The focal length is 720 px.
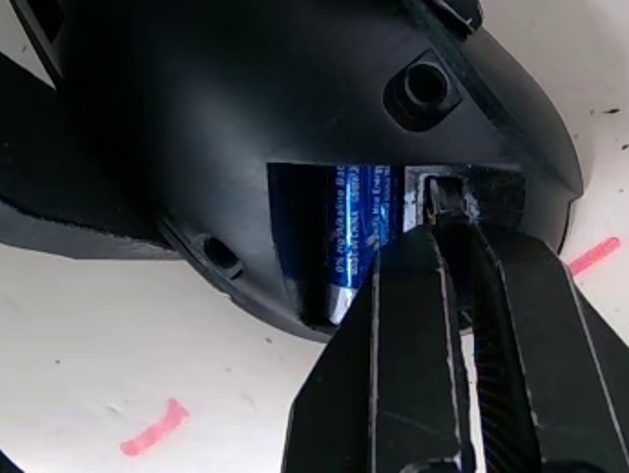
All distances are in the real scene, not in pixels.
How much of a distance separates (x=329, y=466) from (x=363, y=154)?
0.044 metres

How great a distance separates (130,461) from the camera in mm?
169

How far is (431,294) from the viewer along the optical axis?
8.1cm

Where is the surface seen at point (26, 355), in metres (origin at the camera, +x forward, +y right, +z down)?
(0.167, -0.064, 0.026)

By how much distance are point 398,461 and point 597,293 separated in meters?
0.077

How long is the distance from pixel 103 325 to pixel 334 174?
0.073 m

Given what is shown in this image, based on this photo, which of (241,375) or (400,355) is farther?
(241,375)

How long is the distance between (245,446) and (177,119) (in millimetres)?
83

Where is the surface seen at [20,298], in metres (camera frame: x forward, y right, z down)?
(0.161, -0.063, 0.013)

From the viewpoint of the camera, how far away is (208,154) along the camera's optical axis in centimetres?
10.2

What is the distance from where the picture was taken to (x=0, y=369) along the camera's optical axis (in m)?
0.170

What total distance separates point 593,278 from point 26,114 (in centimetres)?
9.5

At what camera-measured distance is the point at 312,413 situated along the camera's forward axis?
6.7 cm

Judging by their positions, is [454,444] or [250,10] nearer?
[454,444]

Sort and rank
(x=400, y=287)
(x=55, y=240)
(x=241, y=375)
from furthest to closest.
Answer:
(x=241, y=375), (x=55, y=240), (x=400, y=287)

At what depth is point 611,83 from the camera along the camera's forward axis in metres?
0.108

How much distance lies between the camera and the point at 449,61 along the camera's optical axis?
88 mm

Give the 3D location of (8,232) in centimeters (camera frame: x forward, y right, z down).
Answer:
(10.5, -4.3, -0.1)

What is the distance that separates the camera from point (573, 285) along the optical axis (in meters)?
0.080

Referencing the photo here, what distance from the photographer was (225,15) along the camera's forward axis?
0.095 meters

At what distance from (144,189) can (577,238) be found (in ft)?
0.235

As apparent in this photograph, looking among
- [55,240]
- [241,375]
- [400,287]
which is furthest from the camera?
[241,375]

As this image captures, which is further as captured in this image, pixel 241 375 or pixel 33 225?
pixel 241 375
